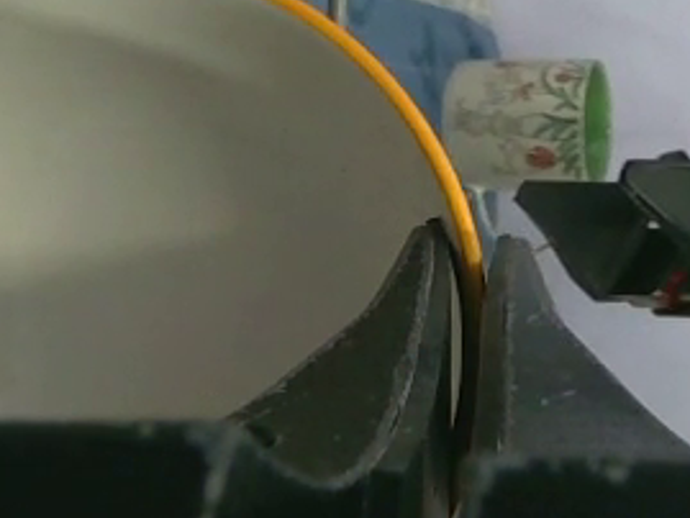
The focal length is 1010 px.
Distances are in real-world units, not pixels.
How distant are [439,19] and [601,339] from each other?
322 millimetres

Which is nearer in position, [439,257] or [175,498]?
[175,498]

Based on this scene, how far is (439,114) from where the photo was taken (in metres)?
0.735

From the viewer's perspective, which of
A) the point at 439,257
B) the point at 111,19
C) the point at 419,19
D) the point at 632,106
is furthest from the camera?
the point at 632,106

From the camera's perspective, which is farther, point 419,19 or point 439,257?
point 419,19

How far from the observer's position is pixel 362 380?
0.092 m

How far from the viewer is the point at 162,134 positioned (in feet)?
0.583

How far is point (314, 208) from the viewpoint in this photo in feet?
0.575

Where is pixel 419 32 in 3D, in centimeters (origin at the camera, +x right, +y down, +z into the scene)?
(5.1, -15.7, 68.9)

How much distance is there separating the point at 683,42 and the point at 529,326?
0.783 meters

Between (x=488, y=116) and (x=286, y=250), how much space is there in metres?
0.568

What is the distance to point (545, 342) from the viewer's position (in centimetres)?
9.9

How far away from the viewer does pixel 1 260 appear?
0.607 ft

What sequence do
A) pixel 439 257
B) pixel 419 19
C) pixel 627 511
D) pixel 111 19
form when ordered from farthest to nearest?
pixel 419 19 > pixel 111 19 > pixel 439 257 > pixel 627 511

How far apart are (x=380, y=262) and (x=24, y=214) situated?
62mm

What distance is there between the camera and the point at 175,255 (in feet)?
0.609

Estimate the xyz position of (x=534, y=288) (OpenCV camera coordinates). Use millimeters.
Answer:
(22, 4, 117)

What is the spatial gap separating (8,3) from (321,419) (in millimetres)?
102

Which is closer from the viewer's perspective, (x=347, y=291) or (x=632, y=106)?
(x=347, y=291)

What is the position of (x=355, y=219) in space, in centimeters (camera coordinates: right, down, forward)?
(0.2, -0.7, 17.1)

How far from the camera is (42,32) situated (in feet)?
0.536

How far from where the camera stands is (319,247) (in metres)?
0.177

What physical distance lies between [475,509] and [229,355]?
0.507ft
